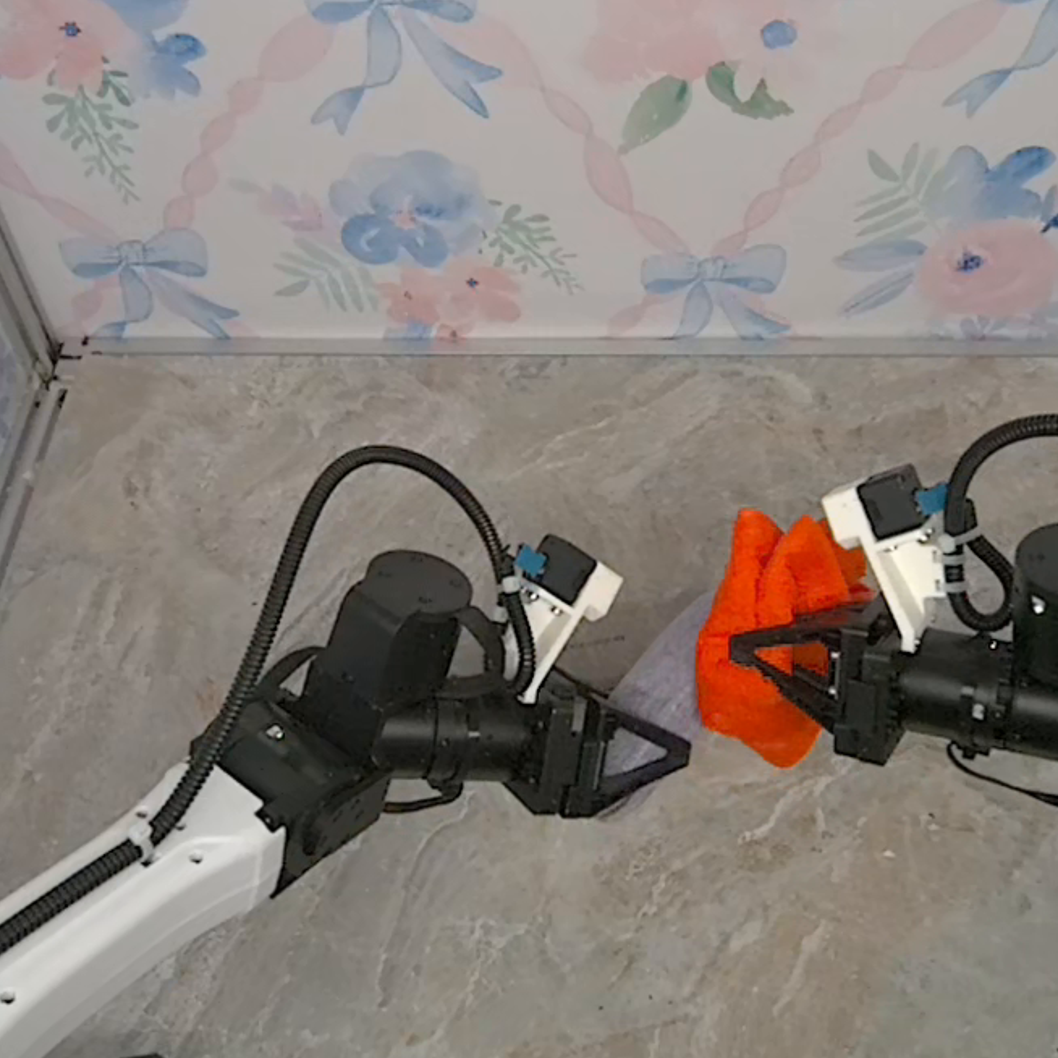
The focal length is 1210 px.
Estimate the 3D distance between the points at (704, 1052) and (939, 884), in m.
0.216
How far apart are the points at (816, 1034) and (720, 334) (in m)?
0.688
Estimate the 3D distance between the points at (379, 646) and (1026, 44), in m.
0.784
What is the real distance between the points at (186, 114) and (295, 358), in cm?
26.3
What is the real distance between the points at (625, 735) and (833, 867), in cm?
25.5
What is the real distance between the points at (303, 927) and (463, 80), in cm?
69.9
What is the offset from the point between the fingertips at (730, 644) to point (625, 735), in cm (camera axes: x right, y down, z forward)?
-5.7, 6.5, 5.9
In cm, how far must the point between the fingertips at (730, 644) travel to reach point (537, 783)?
13.8
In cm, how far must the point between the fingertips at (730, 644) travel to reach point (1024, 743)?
16.6
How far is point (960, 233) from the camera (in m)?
1.170
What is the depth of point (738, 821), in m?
0.922
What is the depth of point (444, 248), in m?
1.181
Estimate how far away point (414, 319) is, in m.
1.247
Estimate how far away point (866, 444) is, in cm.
115.6
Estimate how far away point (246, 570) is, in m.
1.067
